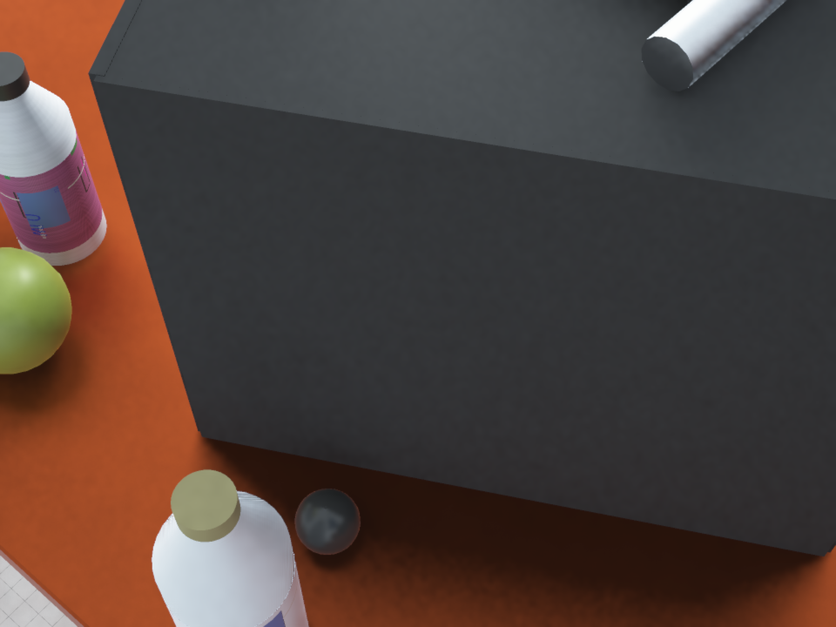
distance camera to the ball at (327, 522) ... 72.3 cm.
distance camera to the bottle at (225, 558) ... 56.7 cm.
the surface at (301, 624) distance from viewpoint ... 66.7 cm.
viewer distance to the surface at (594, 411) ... 66.7 cm.
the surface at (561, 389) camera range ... 65.6 cm.
